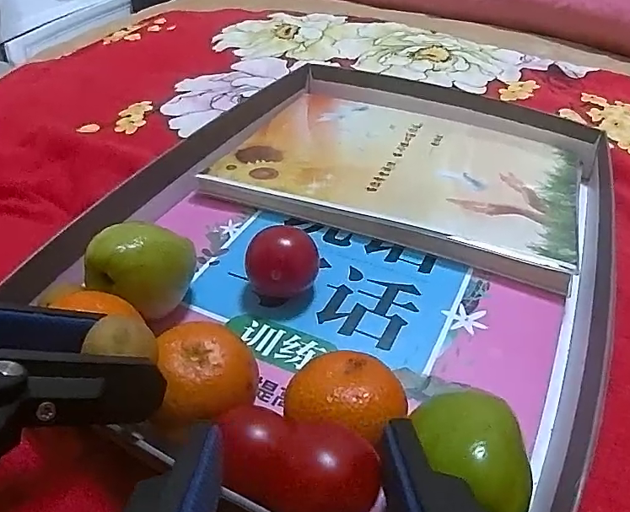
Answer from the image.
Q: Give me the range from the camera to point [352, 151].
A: 307 millimetres or so.
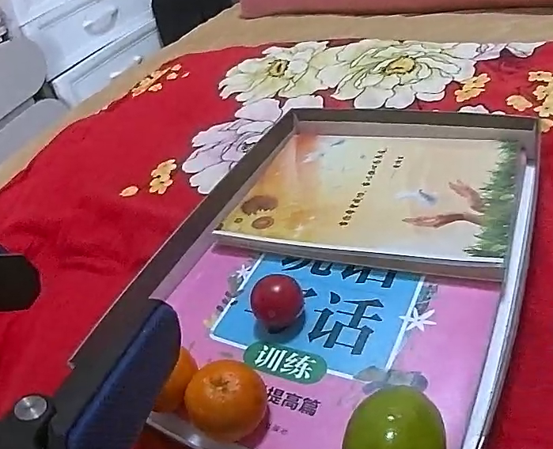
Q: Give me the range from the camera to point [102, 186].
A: 470 millimetres or so.
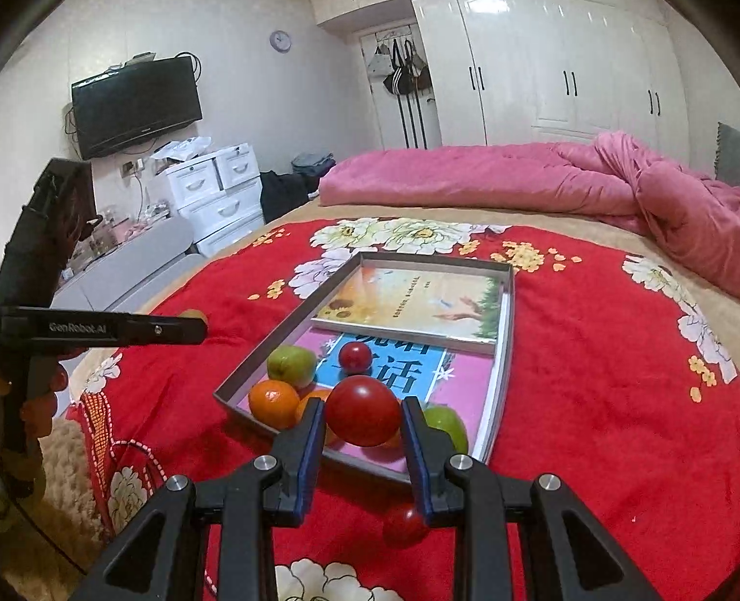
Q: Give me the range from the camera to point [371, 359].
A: 261 millimetres or so.
